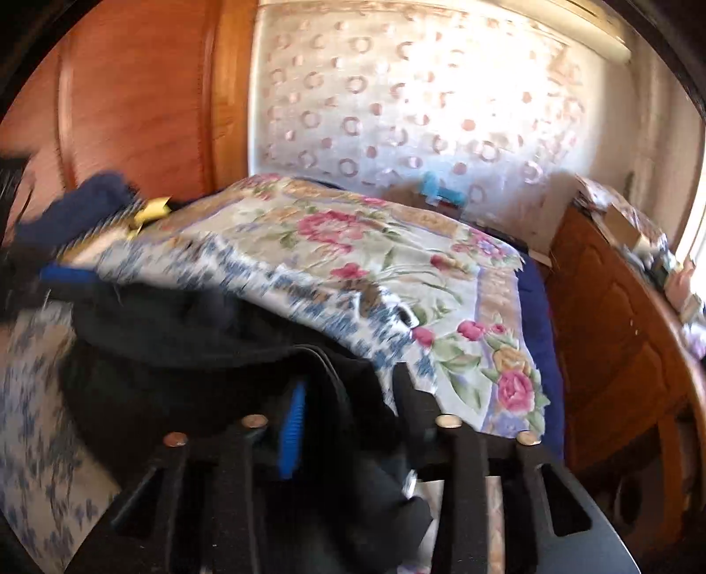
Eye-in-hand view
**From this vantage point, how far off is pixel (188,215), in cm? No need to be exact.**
88 centimeters

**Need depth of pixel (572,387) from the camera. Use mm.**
918 millimeters

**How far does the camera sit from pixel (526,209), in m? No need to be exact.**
1.41 meters

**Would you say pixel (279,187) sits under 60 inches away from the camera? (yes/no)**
Yes

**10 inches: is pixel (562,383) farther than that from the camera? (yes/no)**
Yes

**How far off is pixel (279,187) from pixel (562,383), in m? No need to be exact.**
1.35 meters

